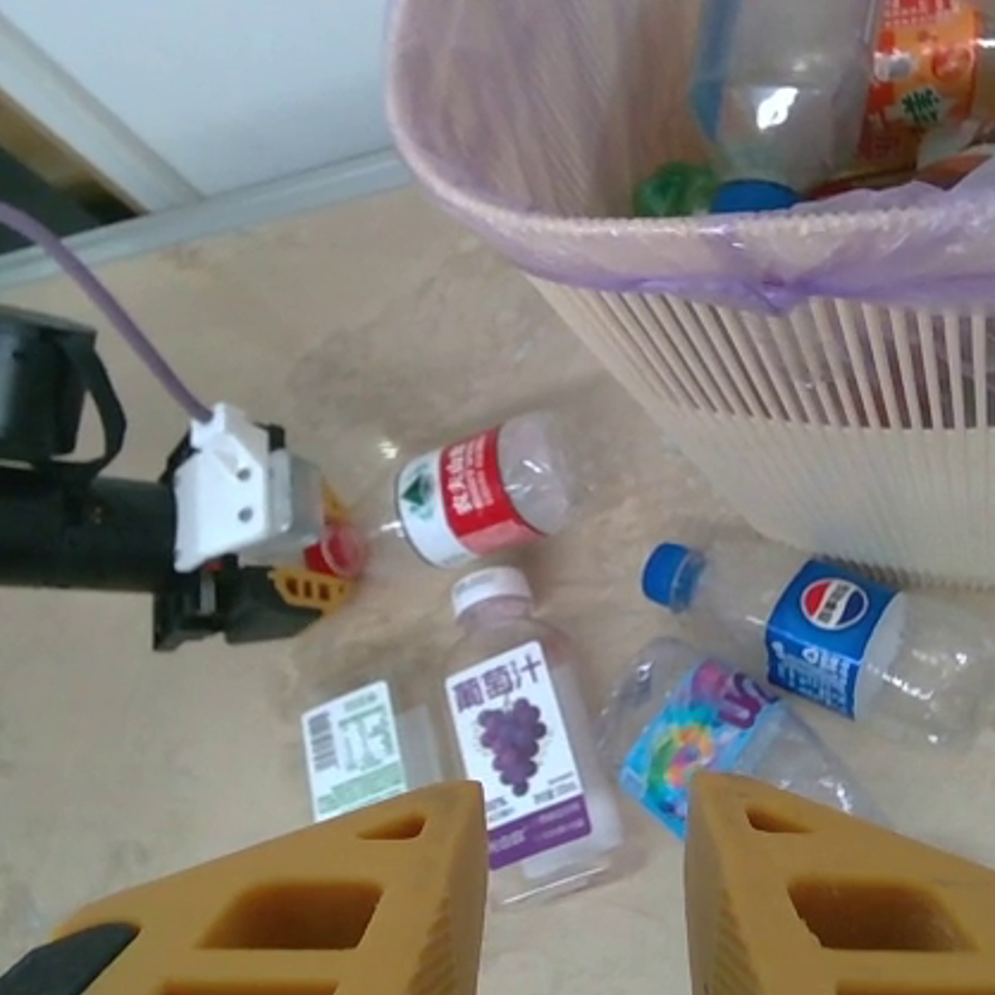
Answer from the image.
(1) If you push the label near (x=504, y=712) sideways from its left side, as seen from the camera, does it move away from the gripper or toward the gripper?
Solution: toward the gripper
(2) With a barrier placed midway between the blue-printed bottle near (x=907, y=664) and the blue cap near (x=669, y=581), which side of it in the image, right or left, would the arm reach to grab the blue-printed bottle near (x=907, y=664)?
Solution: right
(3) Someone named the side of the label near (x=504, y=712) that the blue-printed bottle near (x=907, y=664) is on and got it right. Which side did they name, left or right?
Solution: right
